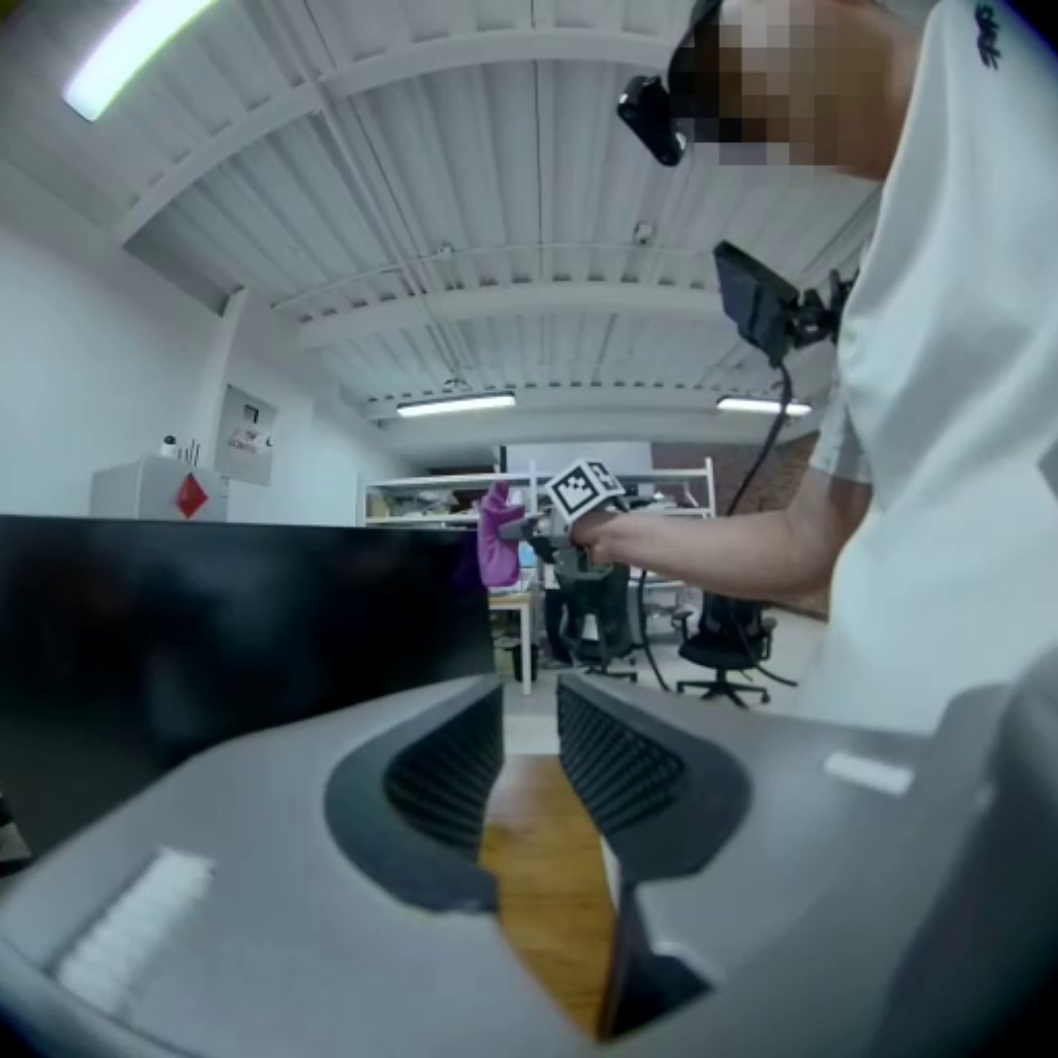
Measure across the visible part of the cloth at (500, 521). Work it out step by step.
Real size ≈ 16.7 cm
Edge pixels: (496, 586), (503, 483)
Size in the image = √((503 − 496)² + (586 − 483)²) = 103 px
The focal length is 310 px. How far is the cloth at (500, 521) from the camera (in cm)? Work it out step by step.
Depth = focal length × real size ÷ size in the image = 310 × 16.7 ÷ 103 = 50.3 cm
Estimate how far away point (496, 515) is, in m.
0.49
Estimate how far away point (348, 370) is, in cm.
259.9
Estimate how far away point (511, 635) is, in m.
2.42
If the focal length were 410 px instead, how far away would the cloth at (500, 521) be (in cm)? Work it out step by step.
Depth = focal length × real size ÷ size in the image = 410 × 16.7 ÷ 103 = 66.5 cm
